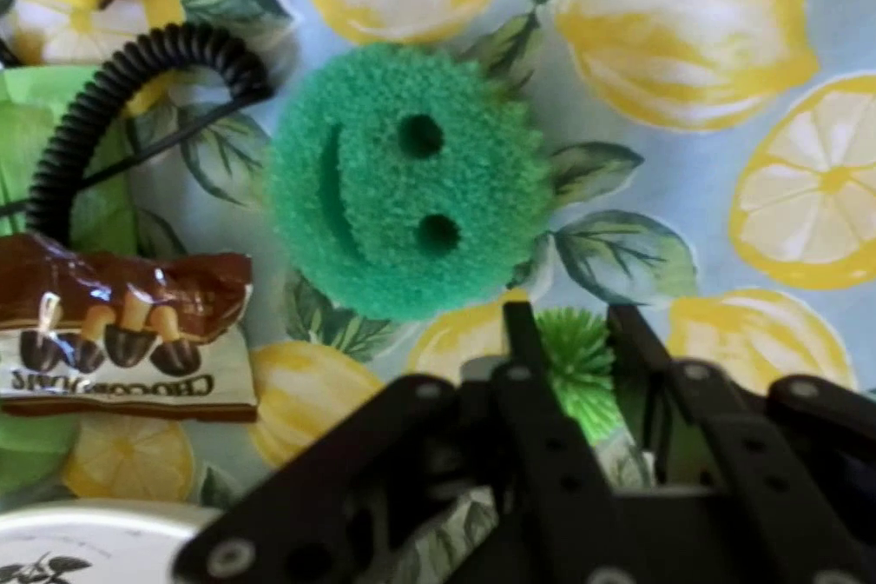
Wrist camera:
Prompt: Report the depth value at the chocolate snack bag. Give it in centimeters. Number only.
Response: 25.9

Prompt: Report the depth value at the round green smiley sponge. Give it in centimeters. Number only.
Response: 21.2

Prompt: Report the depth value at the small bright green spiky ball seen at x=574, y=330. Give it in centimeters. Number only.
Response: 16.5

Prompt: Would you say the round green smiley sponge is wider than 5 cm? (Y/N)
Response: Y

